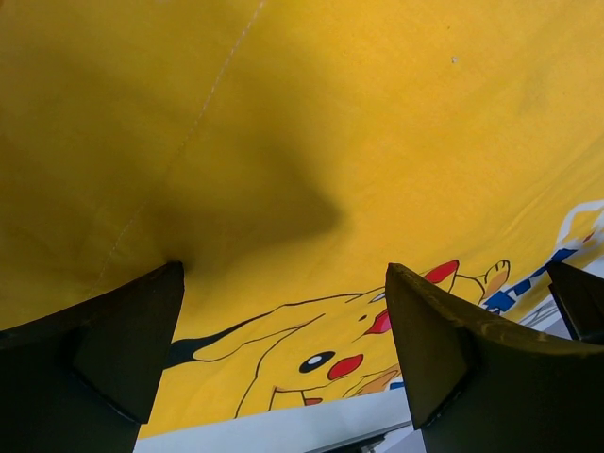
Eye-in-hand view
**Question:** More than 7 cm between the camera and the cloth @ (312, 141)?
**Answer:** Yes.

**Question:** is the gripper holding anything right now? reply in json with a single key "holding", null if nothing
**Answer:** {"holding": null}

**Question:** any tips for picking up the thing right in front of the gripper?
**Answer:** pinch a loose edge or fold gently

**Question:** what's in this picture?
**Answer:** a close-up of a yellow, fabric-like sheet with a pikachu cartoon and some blue and white print on it, with two dark gripper fingers in front.

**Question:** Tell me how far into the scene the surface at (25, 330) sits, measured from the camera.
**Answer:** Maybe 7.9 cm.

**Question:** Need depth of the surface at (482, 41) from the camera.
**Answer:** Maybe 12.8 cm.

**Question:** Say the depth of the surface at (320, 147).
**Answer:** Approximately 13.1 cm.

